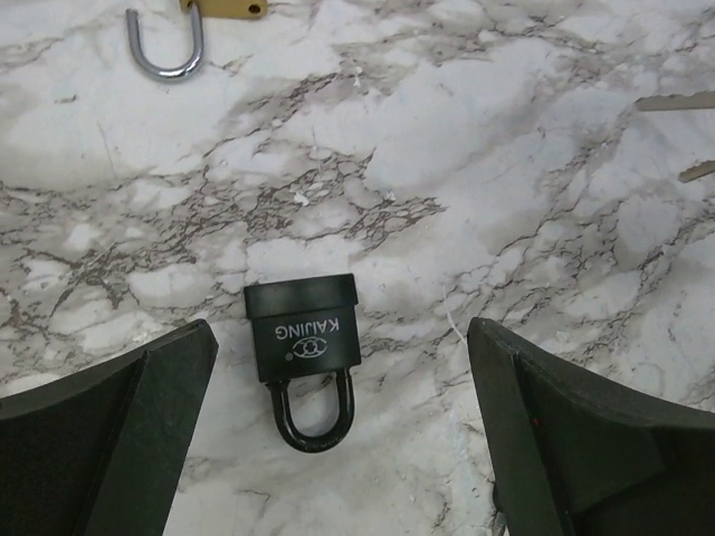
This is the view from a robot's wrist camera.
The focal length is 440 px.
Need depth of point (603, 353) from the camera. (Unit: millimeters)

Around 299 mm.

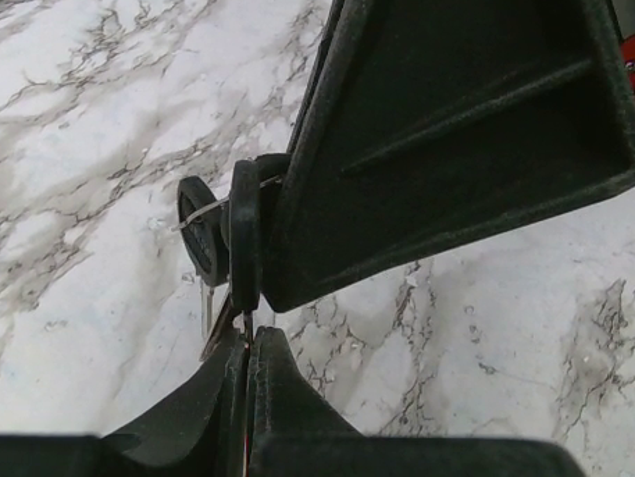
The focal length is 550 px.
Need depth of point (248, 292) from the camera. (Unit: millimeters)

Around 105 mm.

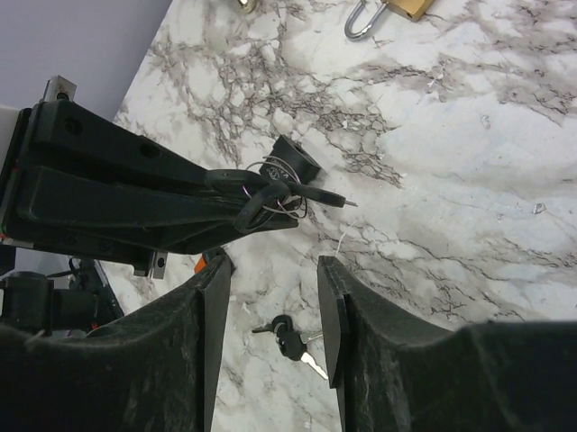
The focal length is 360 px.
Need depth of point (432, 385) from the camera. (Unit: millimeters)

Around 41 mm.

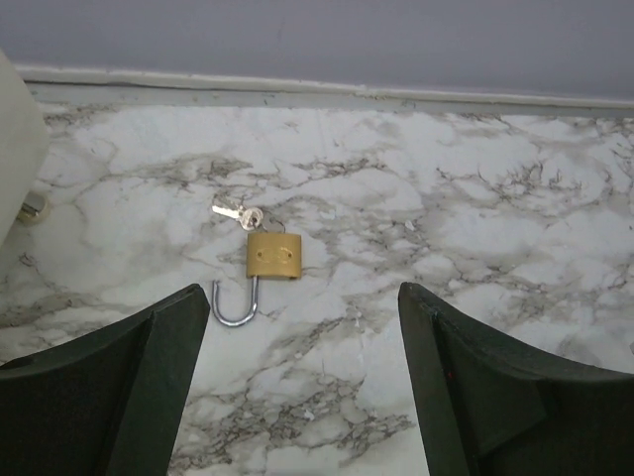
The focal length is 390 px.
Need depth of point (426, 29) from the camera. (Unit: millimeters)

Around 406 mm.

